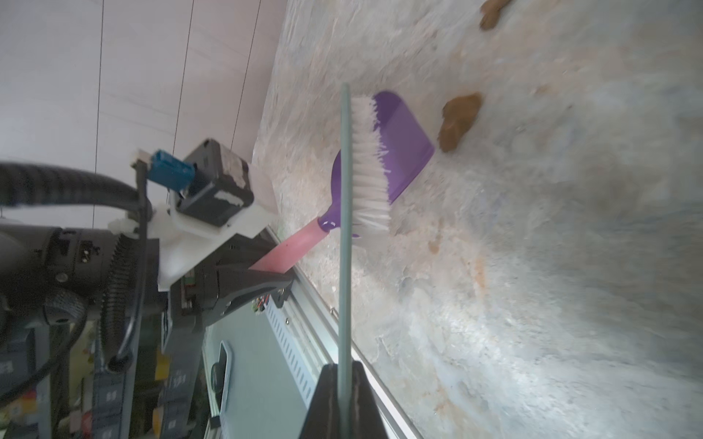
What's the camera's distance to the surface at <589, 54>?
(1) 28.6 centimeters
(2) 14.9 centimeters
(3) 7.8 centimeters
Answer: (2)
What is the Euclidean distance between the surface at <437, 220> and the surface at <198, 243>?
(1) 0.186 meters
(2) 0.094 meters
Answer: (1)
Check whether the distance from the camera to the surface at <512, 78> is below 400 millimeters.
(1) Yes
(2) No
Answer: (1)
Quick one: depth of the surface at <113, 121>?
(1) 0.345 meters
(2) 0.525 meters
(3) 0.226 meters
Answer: (2)
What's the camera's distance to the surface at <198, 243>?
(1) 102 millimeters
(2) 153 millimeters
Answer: (2)
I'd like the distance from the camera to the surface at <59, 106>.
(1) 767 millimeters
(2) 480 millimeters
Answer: (2)
